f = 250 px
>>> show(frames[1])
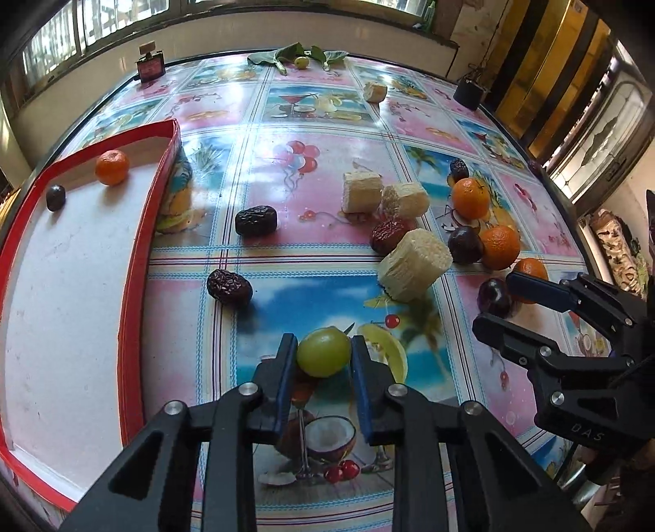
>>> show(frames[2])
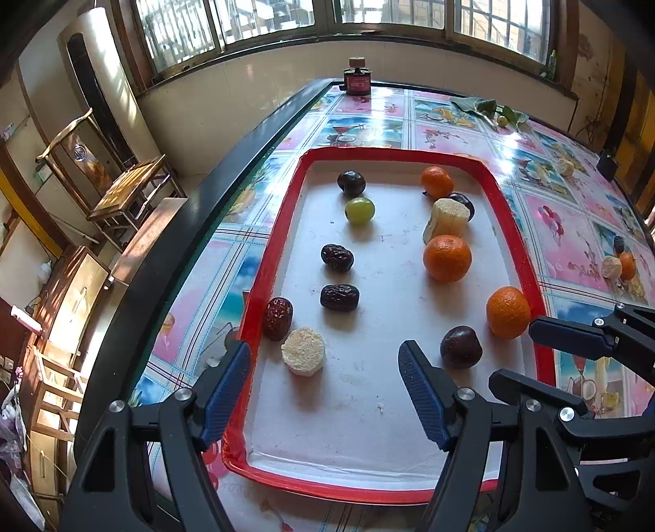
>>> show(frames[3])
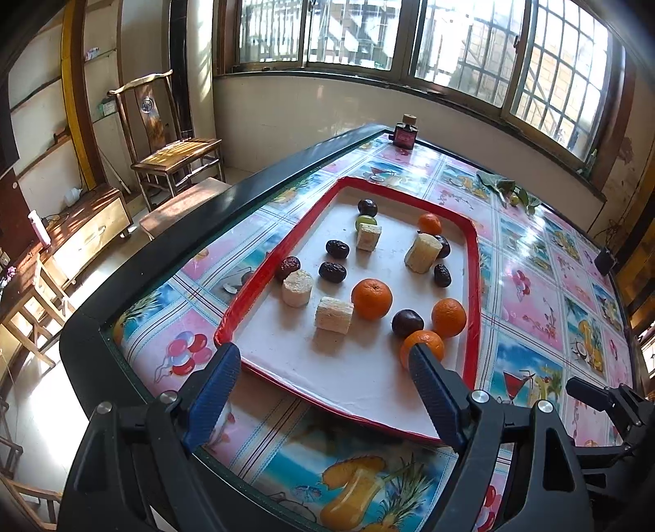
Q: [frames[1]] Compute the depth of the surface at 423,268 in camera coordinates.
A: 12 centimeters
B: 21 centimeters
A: A
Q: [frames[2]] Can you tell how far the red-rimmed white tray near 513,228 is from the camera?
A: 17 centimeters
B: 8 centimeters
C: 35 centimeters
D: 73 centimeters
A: A
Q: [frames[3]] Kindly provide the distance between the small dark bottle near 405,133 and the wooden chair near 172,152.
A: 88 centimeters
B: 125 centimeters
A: B
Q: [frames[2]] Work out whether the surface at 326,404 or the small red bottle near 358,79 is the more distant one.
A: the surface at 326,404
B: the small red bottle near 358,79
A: B
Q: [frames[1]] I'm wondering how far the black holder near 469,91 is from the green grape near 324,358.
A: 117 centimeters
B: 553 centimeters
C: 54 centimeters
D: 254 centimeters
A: C
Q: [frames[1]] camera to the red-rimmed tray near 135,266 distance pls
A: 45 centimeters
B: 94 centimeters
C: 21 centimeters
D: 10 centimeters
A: D
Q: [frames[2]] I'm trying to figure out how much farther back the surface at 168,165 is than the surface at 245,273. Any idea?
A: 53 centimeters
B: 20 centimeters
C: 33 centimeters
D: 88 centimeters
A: D
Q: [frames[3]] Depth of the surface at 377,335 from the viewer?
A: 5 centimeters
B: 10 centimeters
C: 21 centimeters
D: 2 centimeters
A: C
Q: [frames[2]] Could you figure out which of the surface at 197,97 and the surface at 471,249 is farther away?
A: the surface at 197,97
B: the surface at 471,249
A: A
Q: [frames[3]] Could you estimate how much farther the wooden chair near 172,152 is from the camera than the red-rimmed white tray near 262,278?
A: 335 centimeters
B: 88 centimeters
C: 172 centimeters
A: B
